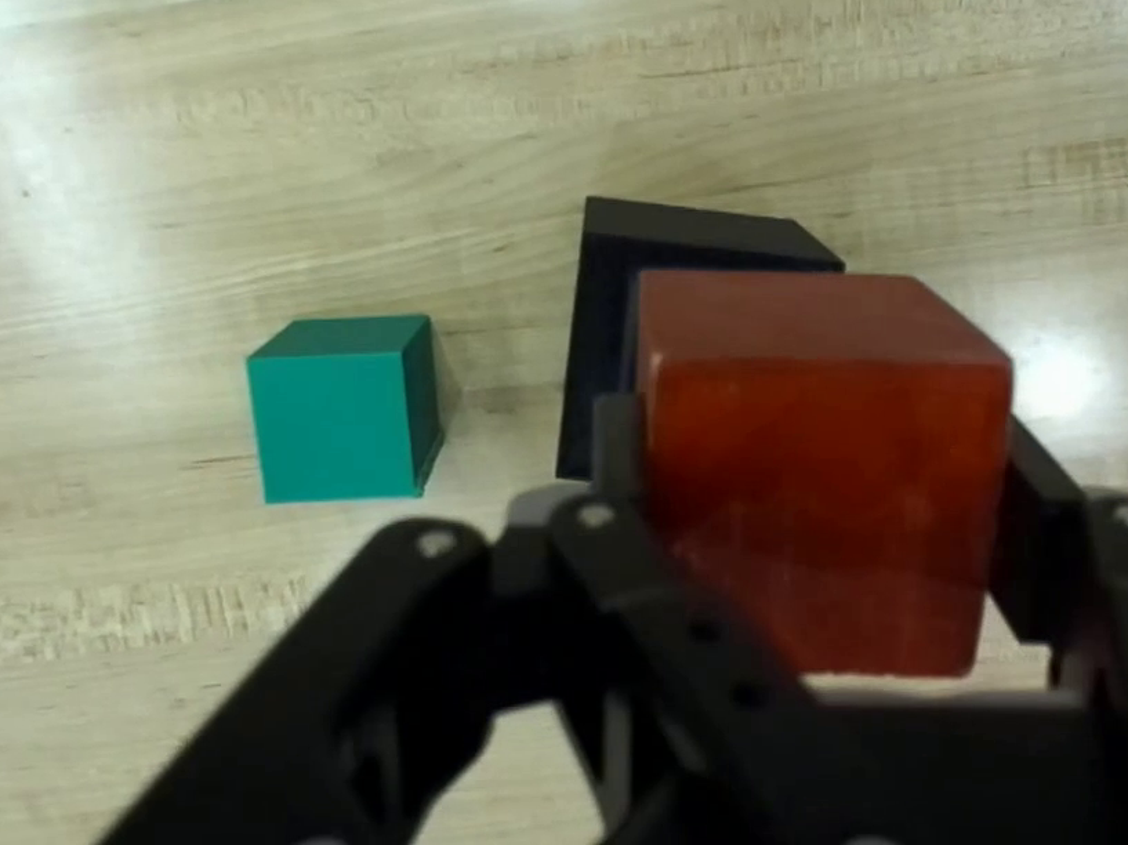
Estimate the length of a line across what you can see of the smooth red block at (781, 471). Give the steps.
Real span ≈ 5.0 cm
Edges: (643, 465), (1002, 481)
Span in pixels = √((1002 - 643)² + (481 - 465)²) = 359 px
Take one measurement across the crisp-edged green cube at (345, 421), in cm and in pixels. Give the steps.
Real span ≈ 5.7 cm
Edges: (340, 318), (349, 500)
Span in pixels = √((349 - 340)² + (500 - 318)²) = 182 px
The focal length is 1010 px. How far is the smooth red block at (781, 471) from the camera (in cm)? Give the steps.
Depth = focal length × real span / span in pixels = 1010 × 5.0 / 359 = 14.1 cm
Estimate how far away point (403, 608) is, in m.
0.10
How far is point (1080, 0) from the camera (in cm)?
29.9
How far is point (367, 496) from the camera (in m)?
0.29
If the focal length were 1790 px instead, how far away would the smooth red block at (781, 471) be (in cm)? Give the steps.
Depth = focal length × real span / span in pixels = 1790 × 5.0 / 359 = 24.9 cm
